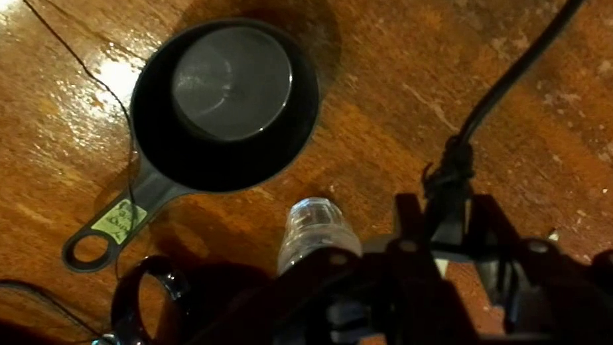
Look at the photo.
- What is the depth value of the spot at <239, 294>? Report lengths in millimetres. Reply in plain English.
- Roughly 304 millimetres.
- How much farther into the scene does the spot at <516, 204> lie than the open measuring cup at pixel <227, 162>? Report lengths in millimetres. Reply in plain English.
- Depth difference is 52 millimetres.
- Find which of the spot at <544, 226> and the spot at <353, 54> lies farther from the camera. Reply in plain English.
- the spot at <544, 226>
- If I'm looking through this camera, how far away is the spot at <117, 216>? Report lengths in millimetres. Reply in plain English.
- The spot at <117, 216> sits about 259 millimetres away.
- I want to know how far the spot at <249, 129> is from the camera. Report lengths in millimetres. Reply in plain English.
- Close to 281 millimetres.
- Is the spot at <300, 111> less than 530 millimetres out from the lens? (Y/N)
- Y
